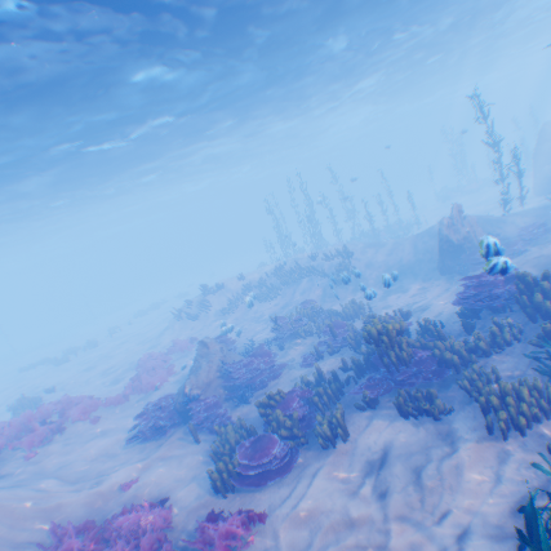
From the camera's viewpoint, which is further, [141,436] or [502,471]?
[141,436]

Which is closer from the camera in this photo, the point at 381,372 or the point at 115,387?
the point at 381,372

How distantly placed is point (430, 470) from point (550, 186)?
28405mm

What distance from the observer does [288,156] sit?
70023 millimetres

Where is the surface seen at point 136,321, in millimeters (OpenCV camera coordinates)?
(-14261, 5088, 43036)

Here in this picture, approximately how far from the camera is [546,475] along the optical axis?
643 cm

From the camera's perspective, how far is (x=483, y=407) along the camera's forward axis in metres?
7.85

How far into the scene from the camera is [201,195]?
80449 mm

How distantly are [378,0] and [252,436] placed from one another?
2025 centimetres

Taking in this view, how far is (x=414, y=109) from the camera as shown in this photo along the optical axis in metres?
69.5

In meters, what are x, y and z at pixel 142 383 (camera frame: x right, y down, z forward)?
(-5.99, 5.03, 18.60)

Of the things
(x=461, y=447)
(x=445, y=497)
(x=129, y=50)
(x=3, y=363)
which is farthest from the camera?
(x=3, y=363)

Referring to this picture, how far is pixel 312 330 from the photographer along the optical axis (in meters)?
18.0

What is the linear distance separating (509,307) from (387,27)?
20.2 meters

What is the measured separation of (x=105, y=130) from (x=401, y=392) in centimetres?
2200

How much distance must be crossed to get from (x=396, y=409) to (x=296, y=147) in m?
56.9

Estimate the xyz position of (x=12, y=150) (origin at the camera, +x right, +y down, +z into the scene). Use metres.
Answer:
(-12.99, -5.99, 22.03)

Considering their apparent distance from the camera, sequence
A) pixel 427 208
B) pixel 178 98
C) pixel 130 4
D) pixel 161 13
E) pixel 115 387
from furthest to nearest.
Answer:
pixel 427 208, pixel 178 98, pixel 115 387, pixel 161 13, pixel 130 4

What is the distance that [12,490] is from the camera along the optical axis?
412 inches

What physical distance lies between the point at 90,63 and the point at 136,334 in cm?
2349

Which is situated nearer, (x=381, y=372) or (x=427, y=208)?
(x=381, y=372)

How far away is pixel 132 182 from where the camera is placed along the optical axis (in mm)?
42108

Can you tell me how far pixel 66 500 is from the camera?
10571 millimetres
